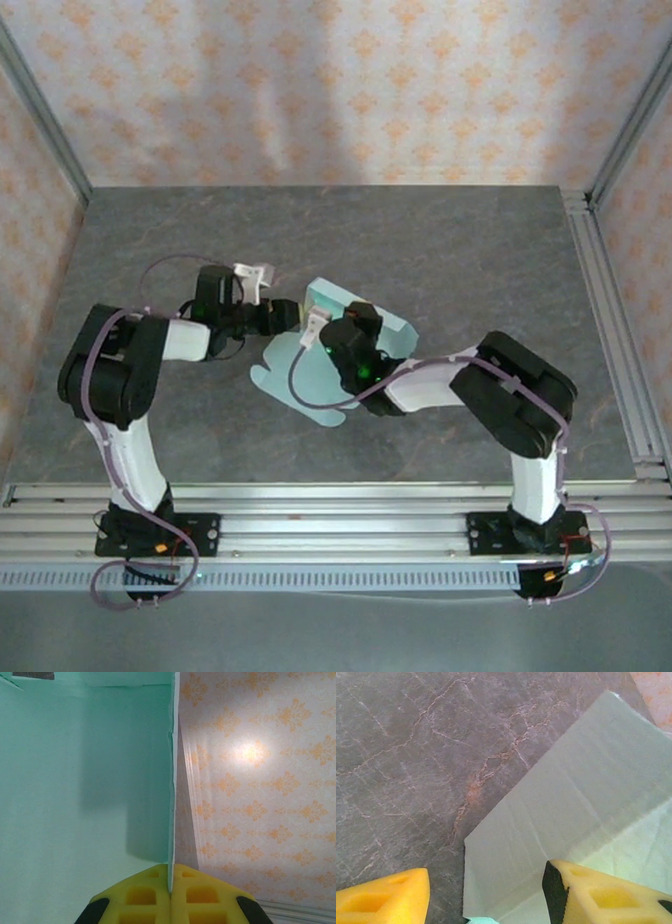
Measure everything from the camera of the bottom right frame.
end effector centering move for the paper box near x=602, y=785: Right by 39 mm and up by 33 mm
fingers to the paper box near x=602, y=785 forward along the gripper's pointing direction: 7 mm
